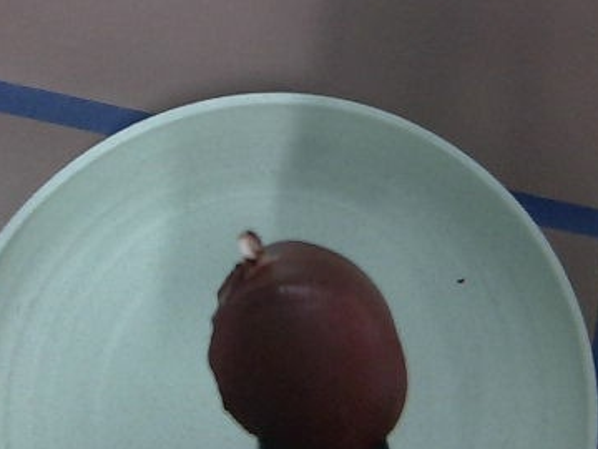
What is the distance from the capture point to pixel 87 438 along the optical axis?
0.800 feet

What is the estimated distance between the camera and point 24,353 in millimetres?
235

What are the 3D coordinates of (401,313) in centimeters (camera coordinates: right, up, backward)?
(3.4, -2.9, -26.0)

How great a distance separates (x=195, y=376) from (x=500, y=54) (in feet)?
0.493

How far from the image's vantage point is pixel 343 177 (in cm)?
25.1

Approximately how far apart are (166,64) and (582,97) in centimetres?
14.5

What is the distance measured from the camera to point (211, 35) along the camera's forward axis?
9.80 inches

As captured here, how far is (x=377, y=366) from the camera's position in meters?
0.136

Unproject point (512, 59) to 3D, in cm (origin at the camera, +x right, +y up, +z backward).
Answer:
(7.4, 5.8, -26.8)

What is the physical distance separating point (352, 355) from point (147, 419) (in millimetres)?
134

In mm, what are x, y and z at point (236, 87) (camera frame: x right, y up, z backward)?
(-21, 45, -251)

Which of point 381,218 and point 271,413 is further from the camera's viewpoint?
point 381,218

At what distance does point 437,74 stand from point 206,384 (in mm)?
129

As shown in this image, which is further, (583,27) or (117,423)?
(583,27)

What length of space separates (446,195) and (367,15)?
0.066 meters

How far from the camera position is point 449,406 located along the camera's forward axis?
0.870ft

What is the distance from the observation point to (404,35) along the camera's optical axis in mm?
261

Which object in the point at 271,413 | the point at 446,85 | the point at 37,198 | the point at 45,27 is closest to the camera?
the point at 271,413

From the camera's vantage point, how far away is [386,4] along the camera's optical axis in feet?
0.851

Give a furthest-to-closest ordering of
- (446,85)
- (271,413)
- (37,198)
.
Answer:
1. (446,85)
2. (37,198)
3. (271,413)

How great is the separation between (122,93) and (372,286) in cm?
13.0

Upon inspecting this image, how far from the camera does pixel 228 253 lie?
24.9 cm

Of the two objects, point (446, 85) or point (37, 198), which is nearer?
point (37, 198)
